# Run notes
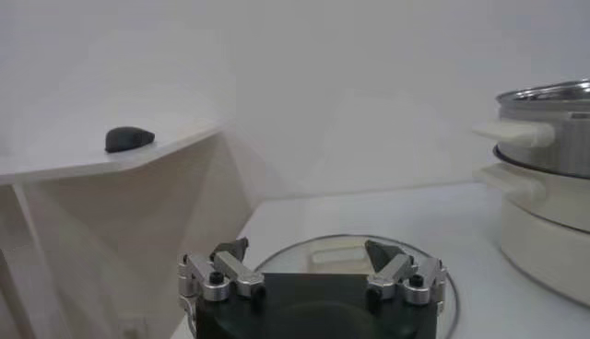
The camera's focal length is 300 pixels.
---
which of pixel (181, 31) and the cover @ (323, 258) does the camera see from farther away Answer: Pixel (181, 31)
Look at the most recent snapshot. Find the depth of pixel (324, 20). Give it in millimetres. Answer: 646 millimetres
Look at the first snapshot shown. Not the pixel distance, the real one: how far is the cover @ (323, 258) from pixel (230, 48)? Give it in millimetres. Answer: 499 millimetres
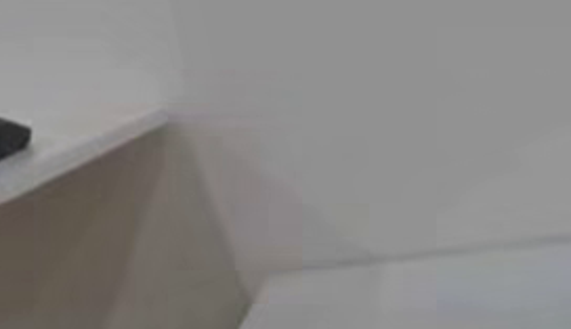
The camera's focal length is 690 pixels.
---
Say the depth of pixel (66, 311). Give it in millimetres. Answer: 855 millimetres
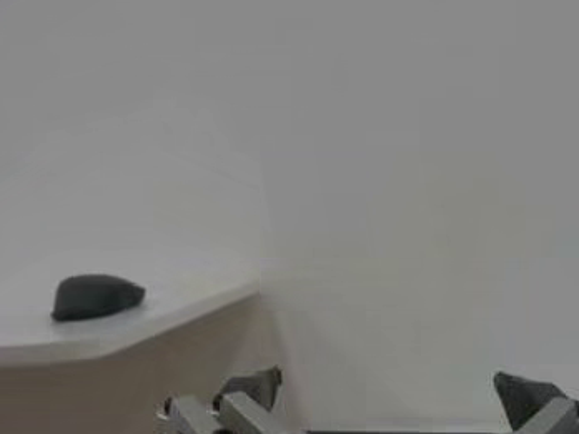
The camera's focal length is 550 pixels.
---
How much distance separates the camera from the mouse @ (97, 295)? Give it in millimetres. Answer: 555 millimetres
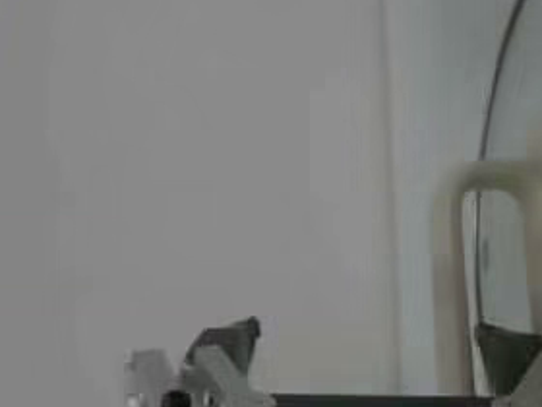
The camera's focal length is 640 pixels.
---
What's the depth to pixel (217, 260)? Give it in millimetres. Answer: 552 millimetres
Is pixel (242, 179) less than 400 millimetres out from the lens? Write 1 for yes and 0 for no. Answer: 0
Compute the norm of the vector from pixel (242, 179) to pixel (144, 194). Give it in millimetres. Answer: 84 millimetres
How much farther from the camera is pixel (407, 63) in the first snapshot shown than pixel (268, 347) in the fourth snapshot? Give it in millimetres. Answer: 109 millimetres
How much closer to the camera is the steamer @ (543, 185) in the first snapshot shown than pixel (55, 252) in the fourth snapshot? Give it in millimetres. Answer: 224 millimetres
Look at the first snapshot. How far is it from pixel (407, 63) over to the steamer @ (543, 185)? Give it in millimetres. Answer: 418 millimetres
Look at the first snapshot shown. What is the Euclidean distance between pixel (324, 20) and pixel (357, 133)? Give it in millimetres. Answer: 256 millimetres
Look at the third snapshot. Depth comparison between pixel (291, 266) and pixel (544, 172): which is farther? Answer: Pixel (291, 266)
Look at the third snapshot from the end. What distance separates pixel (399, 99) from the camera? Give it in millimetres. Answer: 713 millimetres
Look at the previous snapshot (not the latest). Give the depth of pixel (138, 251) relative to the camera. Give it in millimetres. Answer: 787 millimetres
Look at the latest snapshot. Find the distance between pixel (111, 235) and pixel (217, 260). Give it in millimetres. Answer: 90 millimetres
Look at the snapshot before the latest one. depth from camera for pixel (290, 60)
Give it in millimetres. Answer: 707 millimetres
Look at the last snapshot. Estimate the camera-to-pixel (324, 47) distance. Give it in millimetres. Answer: 578 millimetres
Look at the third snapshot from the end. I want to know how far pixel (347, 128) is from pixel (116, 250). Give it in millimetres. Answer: 312 millimetres
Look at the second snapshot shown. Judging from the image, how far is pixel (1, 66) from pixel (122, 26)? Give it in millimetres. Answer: 152 millimetres
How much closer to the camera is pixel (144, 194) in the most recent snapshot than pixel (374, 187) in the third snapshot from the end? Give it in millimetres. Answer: 189 millimetres
